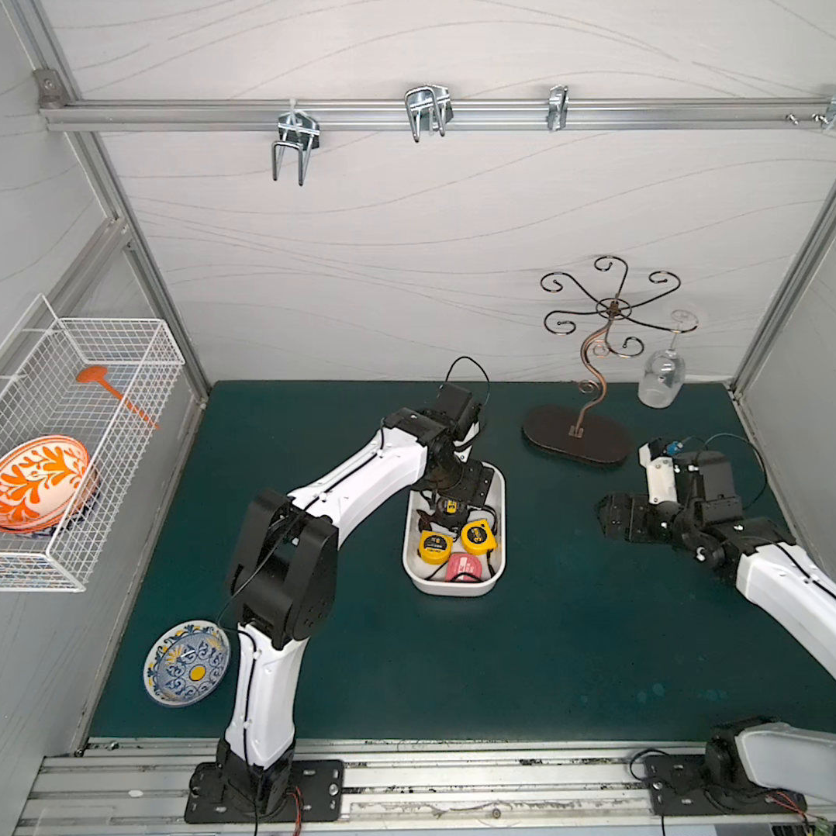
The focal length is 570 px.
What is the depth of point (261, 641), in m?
0.56
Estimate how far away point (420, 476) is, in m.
0.69
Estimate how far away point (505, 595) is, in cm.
91.6
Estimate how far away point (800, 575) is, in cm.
54.9
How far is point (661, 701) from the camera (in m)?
0.83
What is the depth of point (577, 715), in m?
0.82
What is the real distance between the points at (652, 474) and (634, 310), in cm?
27.7
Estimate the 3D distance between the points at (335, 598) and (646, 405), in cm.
64.9
